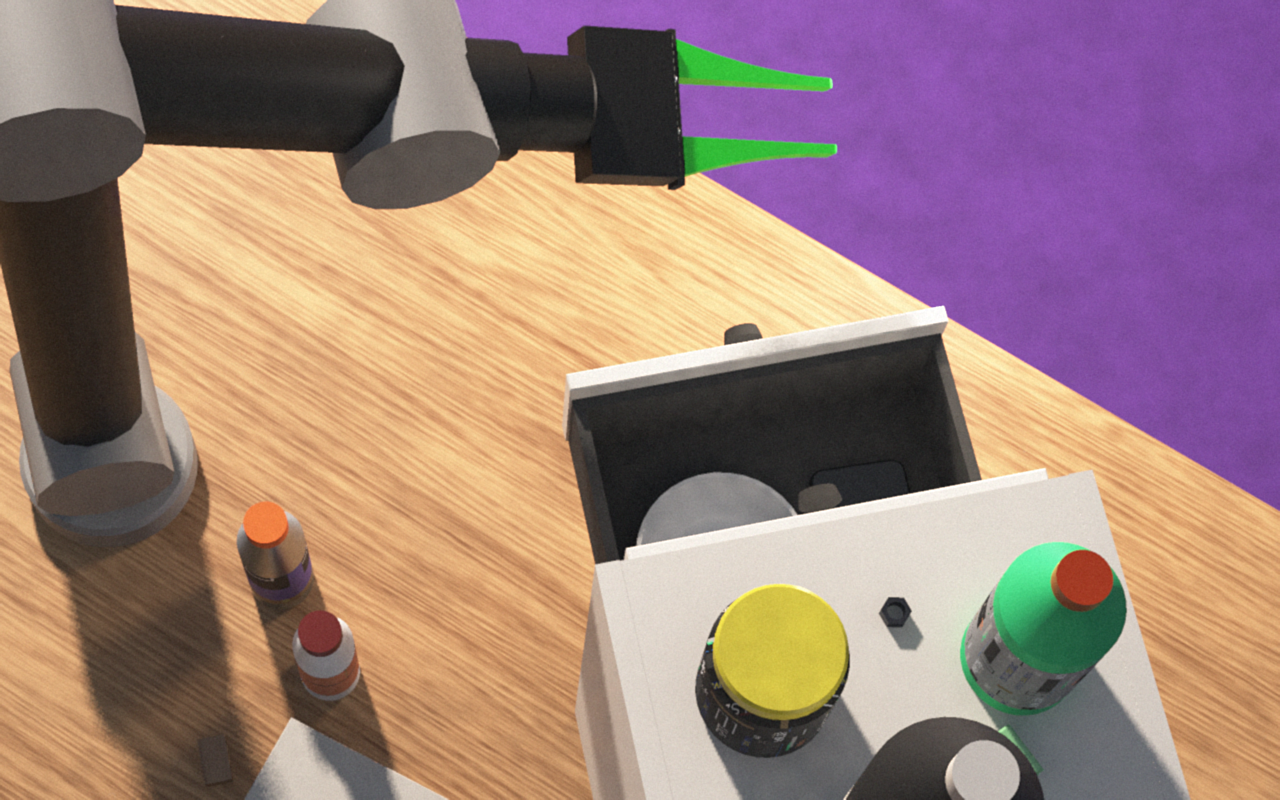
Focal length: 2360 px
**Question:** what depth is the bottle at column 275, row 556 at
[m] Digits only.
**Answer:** 1.64

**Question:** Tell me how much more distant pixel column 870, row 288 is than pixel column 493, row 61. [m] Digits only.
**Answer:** 0.44

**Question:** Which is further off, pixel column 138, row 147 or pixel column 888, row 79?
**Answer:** pixel column 888, row 79

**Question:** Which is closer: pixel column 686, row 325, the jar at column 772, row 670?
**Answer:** jar at column 772, row 670

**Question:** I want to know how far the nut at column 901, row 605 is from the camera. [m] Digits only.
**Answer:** 1.38

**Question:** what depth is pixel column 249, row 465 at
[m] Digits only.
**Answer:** 1.78

